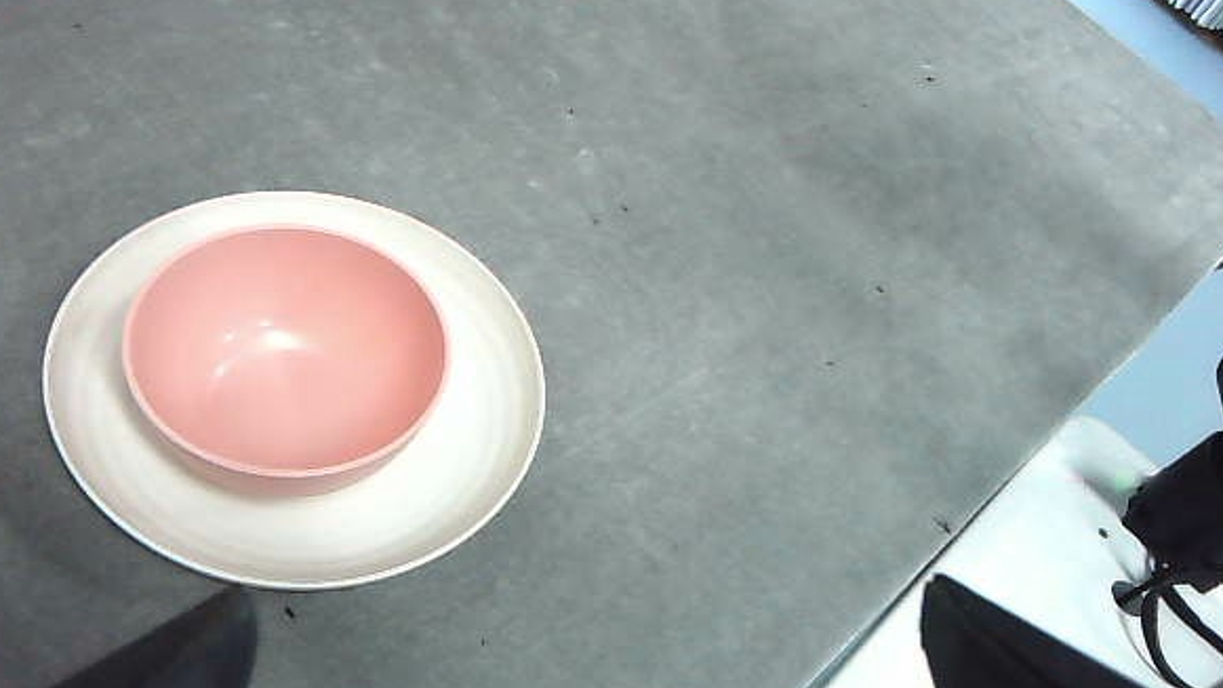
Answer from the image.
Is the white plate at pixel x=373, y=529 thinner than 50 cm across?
yes
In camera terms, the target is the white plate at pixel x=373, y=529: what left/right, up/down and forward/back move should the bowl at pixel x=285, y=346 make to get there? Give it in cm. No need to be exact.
5 cm right; 8 cm down; 4 cm back
